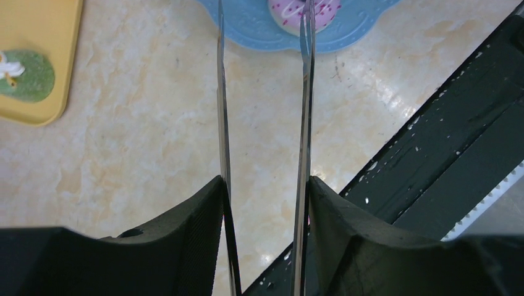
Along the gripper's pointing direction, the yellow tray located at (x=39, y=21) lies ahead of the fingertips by 8.1 inches.
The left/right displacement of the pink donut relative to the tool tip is 0.9 inches right.
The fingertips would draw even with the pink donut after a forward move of 6.6 inches.
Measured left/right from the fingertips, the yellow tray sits 9.7 inches left.
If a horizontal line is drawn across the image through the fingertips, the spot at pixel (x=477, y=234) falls below it.
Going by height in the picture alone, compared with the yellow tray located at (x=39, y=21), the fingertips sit lower.
